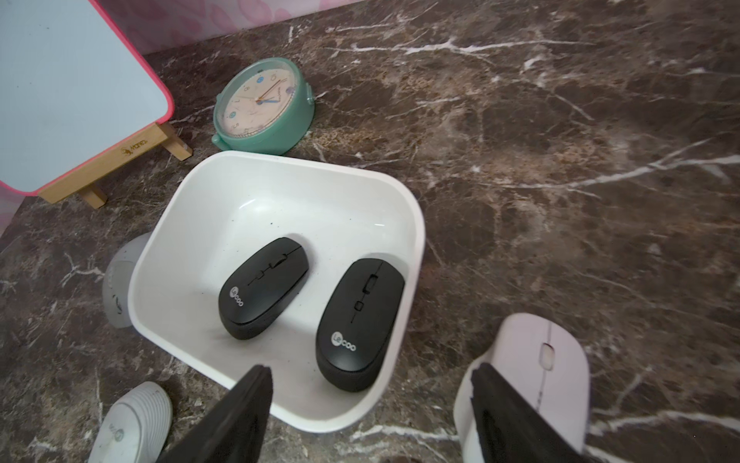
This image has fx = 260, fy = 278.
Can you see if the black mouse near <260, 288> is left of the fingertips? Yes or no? Yes
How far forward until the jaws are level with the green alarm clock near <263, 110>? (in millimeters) Approx. 280 mm.
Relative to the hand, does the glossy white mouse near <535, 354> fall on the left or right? right
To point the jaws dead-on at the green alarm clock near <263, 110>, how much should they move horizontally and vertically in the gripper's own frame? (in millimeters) Move the gripper 129 mm left and 71 mm up.
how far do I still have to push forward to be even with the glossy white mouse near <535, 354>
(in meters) 0.05 m along the approach axis.
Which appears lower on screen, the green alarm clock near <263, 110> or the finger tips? In the 2D image, the finger tips appear lower than the green alarm clock near <263, 110>.
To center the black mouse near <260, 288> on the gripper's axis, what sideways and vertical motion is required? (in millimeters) To center the black mouse near <260, 288> on the tool axis, the gripper moves 97 mm left and 58 mm down.
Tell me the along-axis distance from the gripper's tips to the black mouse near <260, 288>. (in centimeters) Roughly 12 cm.
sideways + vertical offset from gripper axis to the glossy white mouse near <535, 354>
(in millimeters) It's 108 mm right and 52 mm down.
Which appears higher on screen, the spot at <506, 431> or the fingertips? The fingertips are higher in the photo.
